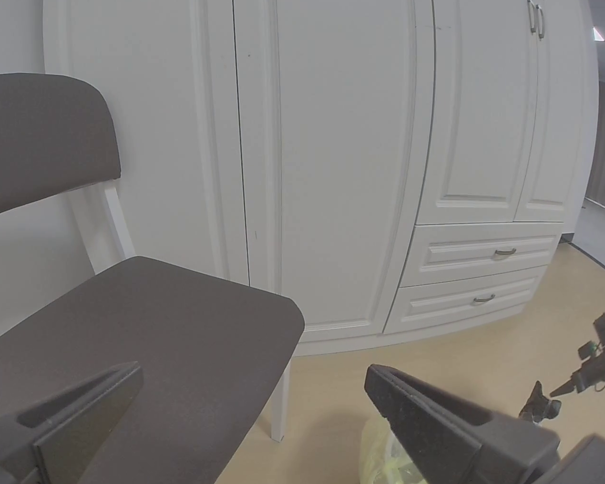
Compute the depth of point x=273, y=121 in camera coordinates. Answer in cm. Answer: 42.5
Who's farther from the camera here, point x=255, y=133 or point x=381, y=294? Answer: point x=381, y=294
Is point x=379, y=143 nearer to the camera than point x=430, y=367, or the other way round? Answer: point x=379, y=143
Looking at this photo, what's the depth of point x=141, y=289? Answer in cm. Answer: 32.7
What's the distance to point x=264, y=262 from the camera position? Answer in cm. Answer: 55.6
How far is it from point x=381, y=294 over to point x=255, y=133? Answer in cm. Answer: 51.8
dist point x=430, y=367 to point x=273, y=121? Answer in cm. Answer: 83.8
